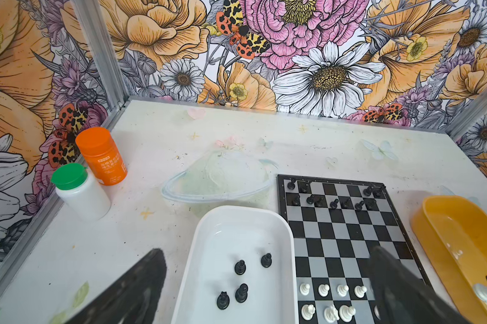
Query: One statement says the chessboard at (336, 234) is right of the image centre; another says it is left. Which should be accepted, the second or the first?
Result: The first.
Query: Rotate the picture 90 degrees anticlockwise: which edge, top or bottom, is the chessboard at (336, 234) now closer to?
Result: Top.
